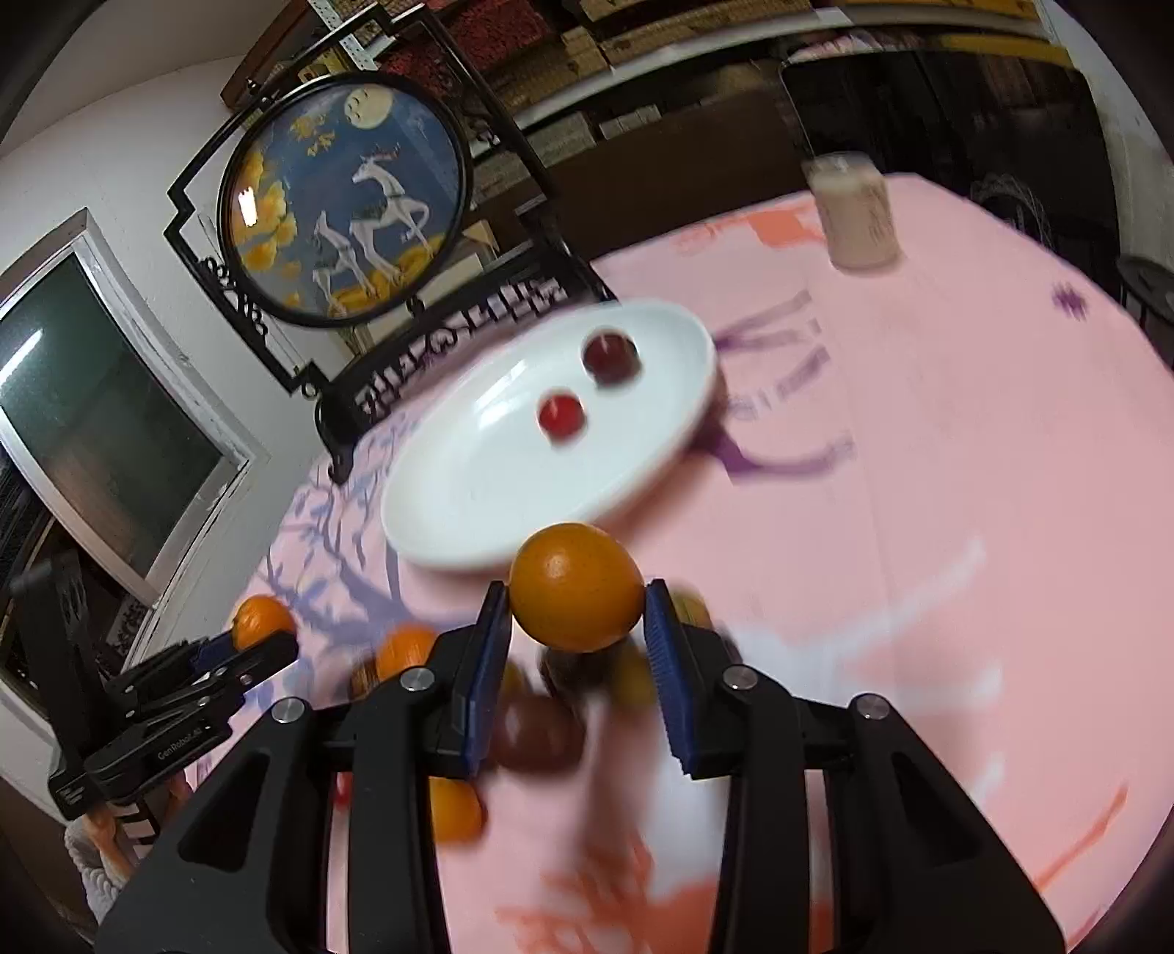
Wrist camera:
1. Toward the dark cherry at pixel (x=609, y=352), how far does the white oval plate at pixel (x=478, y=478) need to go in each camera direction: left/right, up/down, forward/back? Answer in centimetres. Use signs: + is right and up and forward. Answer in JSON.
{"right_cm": 9.4, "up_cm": 8.5, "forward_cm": -2.9}
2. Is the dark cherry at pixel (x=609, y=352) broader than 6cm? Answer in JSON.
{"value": false}
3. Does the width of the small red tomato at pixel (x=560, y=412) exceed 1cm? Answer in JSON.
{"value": true}
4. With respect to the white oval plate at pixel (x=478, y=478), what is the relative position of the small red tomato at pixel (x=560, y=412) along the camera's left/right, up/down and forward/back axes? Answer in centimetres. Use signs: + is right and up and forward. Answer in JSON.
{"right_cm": 6.1, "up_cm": 4.4, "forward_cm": -3.0}
